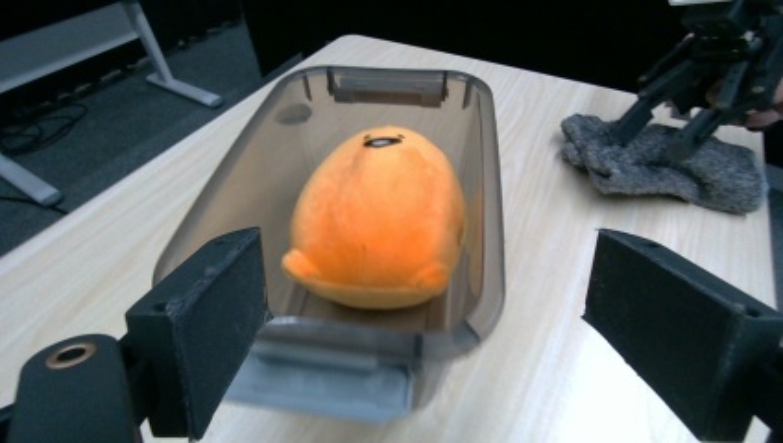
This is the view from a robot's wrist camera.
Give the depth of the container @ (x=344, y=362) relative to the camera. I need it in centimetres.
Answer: 17.3 centimetres.
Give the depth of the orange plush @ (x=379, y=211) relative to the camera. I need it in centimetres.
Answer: 25.3 centimetres.
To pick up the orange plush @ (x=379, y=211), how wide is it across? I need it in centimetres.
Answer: 11.7 centimetres.
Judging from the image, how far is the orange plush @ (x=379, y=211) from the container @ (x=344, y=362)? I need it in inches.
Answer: 4.1 inches.
